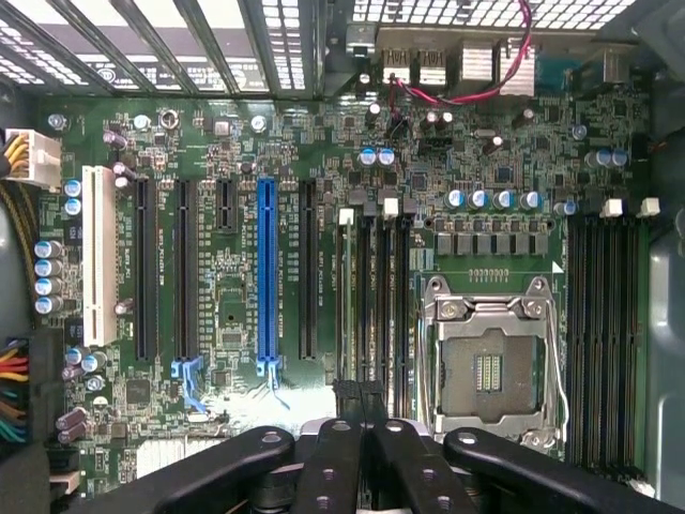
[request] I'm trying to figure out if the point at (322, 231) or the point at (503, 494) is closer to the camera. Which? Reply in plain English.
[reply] Between the point at (322, 231) and the point at (503, 494), the one closer to the camera is the point at (503, 494).
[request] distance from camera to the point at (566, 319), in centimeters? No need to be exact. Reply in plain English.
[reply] The distance between the lens and the point at (566, 319) is 23 cm.
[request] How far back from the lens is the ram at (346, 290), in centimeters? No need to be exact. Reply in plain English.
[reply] In this image, the depth of the ram at (346, 290) is roughly 22 cm.
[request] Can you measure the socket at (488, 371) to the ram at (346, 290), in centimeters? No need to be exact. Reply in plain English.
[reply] The distance separating the socket at (488, 371) and the ram at (346, 290) is roughly 9 cm.
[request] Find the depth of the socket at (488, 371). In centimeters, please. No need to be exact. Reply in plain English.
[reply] The camera's distance to the socket at (488, 371) comes out to 22 cm.
